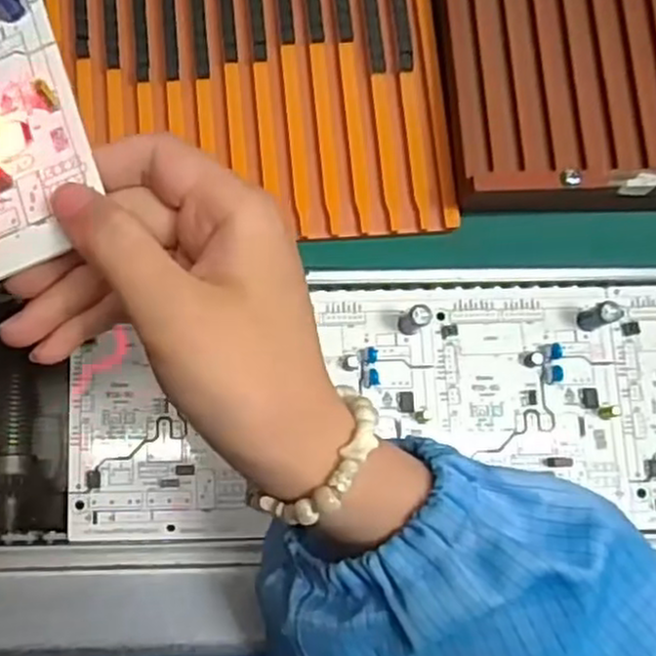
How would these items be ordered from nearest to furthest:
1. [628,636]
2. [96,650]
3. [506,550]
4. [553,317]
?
[506,550]
[628,636]
[96,650]
[553,317]

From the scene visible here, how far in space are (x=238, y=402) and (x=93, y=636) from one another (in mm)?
157

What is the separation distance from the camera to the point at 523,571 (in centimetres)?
23.1

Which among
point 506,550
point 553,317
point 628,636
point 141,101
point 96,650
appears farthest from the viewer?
point 553,317

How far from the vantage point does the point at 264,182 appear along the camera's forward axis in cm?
34.3

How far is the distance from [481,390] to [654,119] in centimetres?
14.2

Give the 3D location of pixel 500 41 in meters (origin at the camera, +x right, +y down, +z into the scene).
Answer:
(0.075, -0.130, 0.360)

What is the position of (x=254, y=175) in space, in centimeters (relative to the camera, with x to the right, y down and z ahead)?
(-3.6, -6.9, 34.2)

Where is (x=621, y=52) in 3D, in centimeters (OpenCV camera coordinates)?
(12.8, -12.4, 36.8)

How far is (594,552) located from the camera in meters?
0.243

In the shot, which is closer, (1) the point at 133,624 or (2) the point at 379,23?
(1) the point at 133,624

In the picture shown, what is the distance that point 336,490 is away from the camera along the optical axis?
22.5cm

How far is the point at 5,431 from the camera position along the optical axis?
1.270 feet

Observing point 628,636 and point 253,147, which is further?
point 253,147

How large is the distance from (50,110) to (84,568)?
0.627 ft

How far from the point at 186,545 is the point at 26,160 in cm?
18.1

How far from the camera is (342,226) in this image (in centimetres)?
34.5

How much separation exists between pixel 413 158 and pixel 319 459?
0.590 feet

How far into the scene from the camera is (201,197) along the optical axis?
0.746 feet

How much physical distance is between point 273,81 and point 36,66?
0.132 metres

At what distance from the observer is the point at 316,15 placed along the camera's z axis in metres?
0.360

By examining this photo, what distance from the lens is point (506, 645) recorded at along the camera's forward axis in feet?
0.812

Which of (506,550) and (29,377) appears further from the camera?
(29,377)
